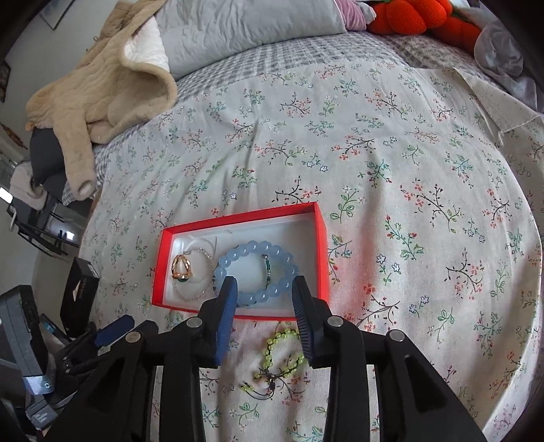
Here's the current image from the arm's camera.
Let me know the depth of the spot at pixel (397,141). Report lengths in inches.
8.7in
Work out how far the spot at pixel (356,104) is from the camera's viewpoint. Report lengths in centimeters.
28.5cm
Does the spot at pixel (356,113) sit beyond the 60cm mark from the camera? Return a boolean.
false
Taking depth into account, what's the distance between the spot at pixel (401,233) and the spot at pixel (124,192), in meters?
0.553m
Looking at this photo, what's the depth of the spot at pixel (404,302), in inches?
6.2in
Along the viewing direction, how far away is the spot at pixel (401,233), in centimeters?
18.2cm
